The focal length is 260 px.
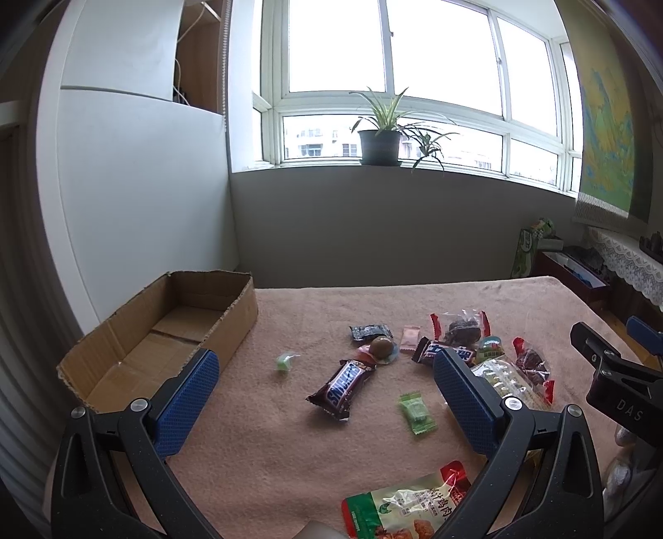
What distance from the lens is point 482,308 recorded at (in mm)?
351

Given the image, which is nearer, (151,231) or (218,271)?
(218,271)

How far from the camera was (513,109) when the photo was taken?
117.9cm

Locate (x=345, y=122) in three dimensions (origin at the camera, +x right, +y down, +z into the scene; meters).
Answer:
(0.117, -0.930, 1.355)

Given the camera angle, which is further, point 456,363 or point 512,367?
point 512,367

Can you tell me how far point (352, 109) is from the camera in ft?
4.196

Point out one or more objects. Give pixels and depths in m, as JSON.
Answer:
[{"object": "empty cardboard box", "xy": [166, 328], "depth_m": 0.315}, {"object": "pale green sweet", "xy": [284, 362], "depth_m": 0.261}, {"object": "brown round candy", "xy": [381, 346], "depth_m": 0.277}, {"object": "pink cloth-covered table", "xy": [315, 315], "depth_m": 0.358}, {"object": "small green candy", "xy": [417, 413], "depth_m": 0.198}]

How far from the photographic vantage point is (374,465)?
0.159 metres

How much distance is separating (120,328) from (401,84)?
1747 mm

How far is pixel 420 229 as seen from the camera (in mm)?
825

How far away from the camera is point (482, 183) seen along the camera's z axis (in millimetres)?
749

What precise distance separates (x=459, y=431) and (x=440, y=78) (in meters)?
1.847

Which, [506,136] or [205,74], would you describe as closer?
[205,74]

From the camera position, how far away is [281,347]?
297 millimetres

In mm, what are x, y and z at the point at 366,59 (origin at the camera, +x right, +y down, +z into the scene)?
(247, -1322, 1134)

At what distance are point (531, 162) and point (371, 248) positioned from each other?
170.1cm

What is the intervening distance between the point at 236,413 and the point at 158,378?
113 millimetres

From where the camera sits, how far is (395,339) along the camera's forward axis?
0.305 metres
